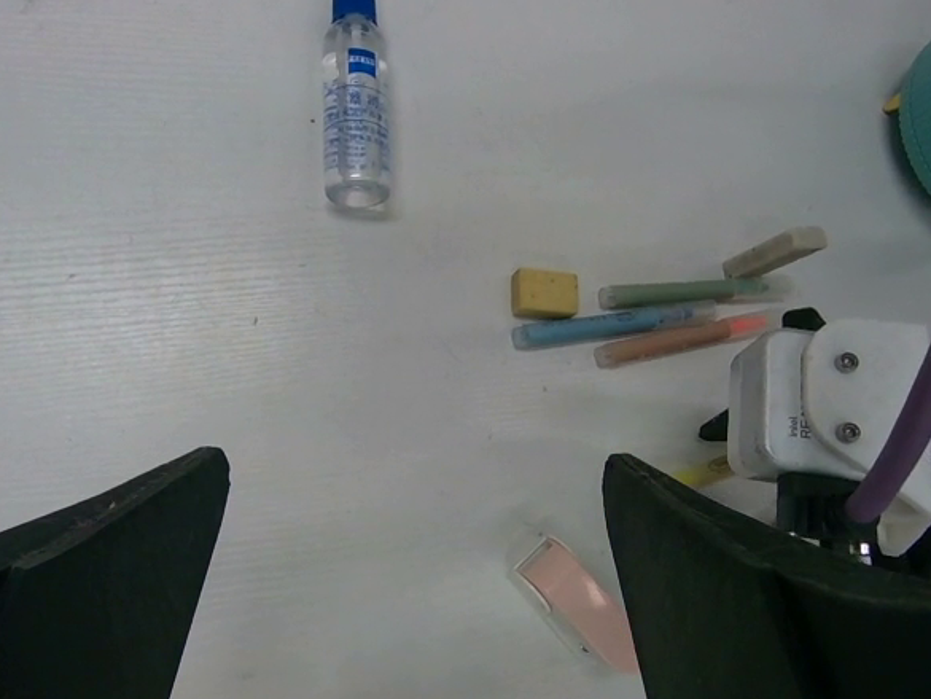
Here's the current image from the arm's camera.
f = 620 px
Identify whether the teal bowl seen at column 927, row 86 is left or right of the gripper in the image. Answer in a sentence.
In the photo, the teal bowl seen at column 927, row 86 is found to the right of the gripper.
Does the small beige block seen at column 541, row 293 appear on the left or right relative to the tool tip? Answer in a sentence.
To bring the tool in line with the small beige block seen at column 541, row 293, nudge it right.
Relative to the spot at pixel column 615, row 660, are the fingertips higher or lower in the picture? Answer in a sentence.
In the picture, the fingertips appear higher than the spot at pixel column 615, row 660.
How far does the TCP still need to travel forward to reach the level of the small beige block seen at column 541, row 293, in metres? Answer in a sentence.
The forward distance from the fingertips along the gripper's pointing direction to the small beige block seen at column 541, row 293 is 0.159 metres.
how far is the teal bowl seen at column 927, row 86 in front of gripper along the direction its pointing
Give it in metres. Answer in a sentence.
Looking down the gripper's axis, the fingertips are behind the teal bowl seen at column 927, row 86 by 0.295 metres.
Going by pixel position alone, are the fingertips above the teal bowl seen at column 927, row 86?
No.
